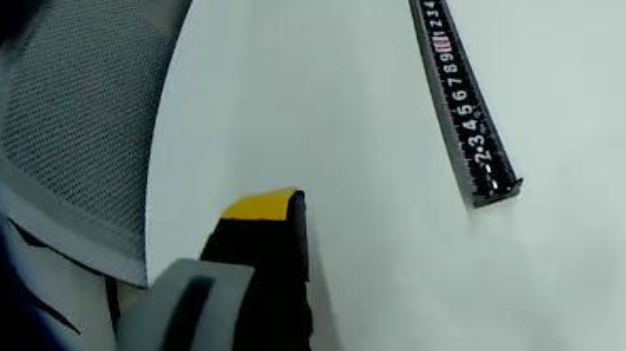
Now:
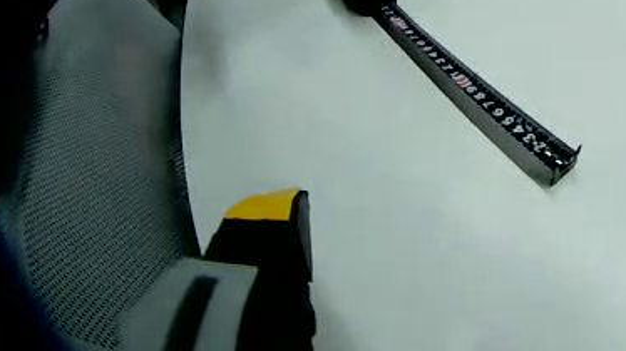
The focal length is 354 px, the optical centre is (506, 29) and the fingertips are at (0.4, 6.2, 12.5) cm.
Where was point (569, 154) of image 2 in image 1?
[509, 181]
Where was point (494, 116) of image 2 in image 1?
[452, 99]
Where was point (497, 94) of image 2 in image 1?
[470, 73]
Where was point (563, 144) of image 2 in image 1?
[508, 165]
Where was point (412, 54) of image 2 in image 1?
out of view
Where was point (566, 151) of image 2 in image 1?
[508, 175]
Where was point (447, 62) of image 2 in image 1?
[439, 18]
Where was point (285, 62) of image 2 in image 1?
out of view
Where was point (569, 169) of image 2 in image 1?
[506, 197]
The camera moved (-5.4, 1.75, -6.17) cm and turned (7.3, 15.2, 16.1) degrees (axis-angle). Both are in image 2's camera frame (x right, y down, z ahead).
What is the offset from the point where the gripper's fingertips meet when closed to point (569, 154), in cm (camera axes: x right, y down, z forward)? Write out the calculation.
Same point in image 1: (509, 181)
Lens distortion: small
Without the rotation = (509, 181) rotated by (-7.3, -15.2, -16.1) degrees = (465, 247)
Parallax in x = 465 − 569 = -104 px
Pixels from centre = 465 − 506 = -41 px
Depth = (focal length × move right − pixels from centre × move ahead) / parallax = (354 × (-5.4) − (-41) × (-6.17)) / (-104) = (-1911.6 − 252.97) / (-104) = -2164.57 / (-104) = 20.8 cm
Right of the camera ≈ 3.9 cm
Down from the camera ≈ 7.8 cm
Offset = (right, down, depth) − fingertips = (3.9, 7.8, 20.8) − (0.4, 6.2, 12.5) = (3.5, 1.6, 8.3) cm
Between the fingers? no
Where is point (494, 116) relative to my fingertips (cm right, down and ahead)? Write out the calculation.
Same point in image 1: (452, 99)
Lens distortion: small
Without the rotation = (452, 99) rotated by (-7.3, -15.2, -16.1) degrees = (378, 182)
Parallax in x = 378 − 494 = -116 px
Pixels from centre = 378 − 506 = -128 px
Depth = (focal length × move right − pixels from centre × move ahead) / parallax = (354 × (-5.4) − (-128) × (-6.17)) / (-116) = (-1911.6 − 789.76) / (-116) = -2701.36 / (-116) = 23.3 cm
Right of the camera = (x − centre x) × depth / focal length = (494 − 506) × 23.3 / 354 = -0.8 cm
Down from the camera = (y − centre y) × depth / focal length = (116 − 29) × 23.3 / 354 = 5.7 cm
Offset = (right, down, depth) − fingertips = (-0.8, 5.7, 23.3) − (0.4, 6.2, 12.5) = (-1.2, -0.5, 10.8) cm
Between the fingers? no
